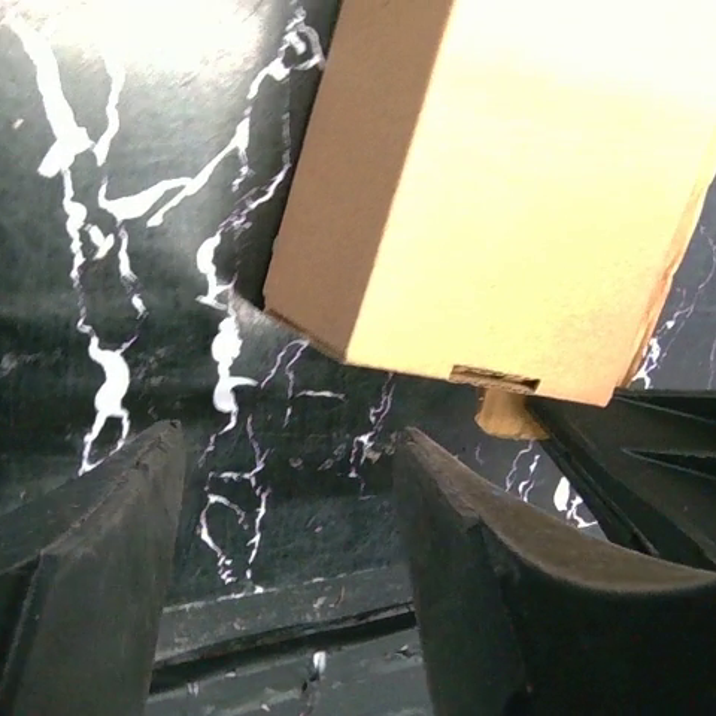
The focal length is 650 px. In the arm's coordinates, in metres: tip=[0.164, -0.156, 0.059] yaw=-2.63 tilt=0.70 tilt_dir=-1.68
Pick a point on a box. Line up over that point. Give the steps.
Box: pixel (524, 120)
Going straight down, the gripper lands at: (217, 378)
Error right in the picture ~ 0.052 m
Error up in the picture ~ 0.070 m
Picture right, in the arm's axes = (cos(yaw), sin(yaw)) = (cos(-2.63), sin(-2.63)) = (-0.872, -0.490)
Picture up, in the arm's axes = (-sin(yaw), cos(yaw)) = (0.490, -0.872)
Move = error right * picture right + error up * picture up = 0.052 * (-0.872, -0.490) + 0.070 * (0.490, -0.872) = (-0.011, -0.087) m
New position = tip + move = (0.164, -0.156) + (-0.011, -0.087) = (0.153, -0.243) m
Distance to move = sqrt((-0.011)**2 + (-0.087)**2) = 0.088 m
Already lined up (within 0.02 m)? 0.088 >= 0.02, so no
